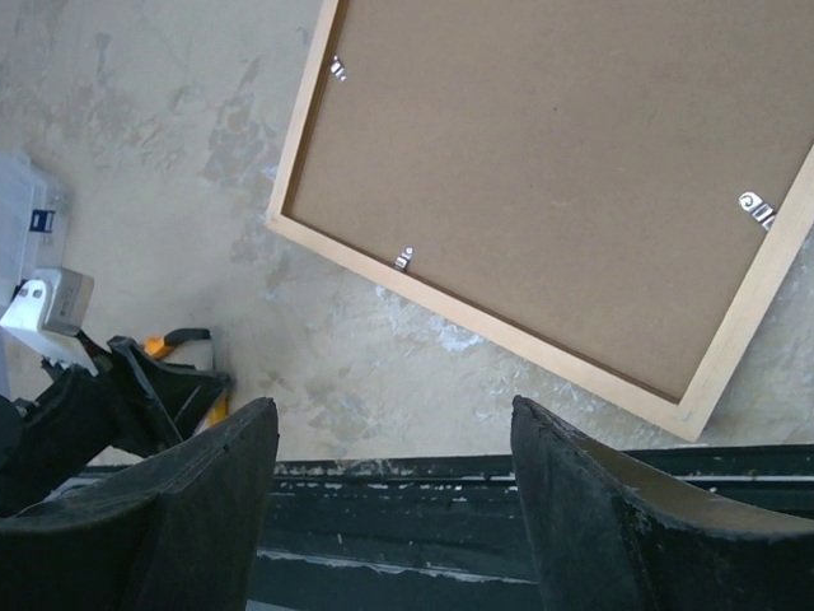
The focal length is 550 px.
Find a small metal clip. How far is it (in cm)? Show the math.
Location: (759, 210)
Endpoints: (742, 194), (772, 222)
Apparent span = √((772 - 742)² + (222 - 194)²) = 41 px
Real span ≈ 1.9 cm
Distance = focal length × real span / apparent span = 550 × 1.9 / 41 = 25.5 cm
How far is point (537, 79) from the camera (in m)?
0.32
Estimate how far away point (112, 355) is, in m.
0.38
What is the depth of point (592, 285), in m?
0.31
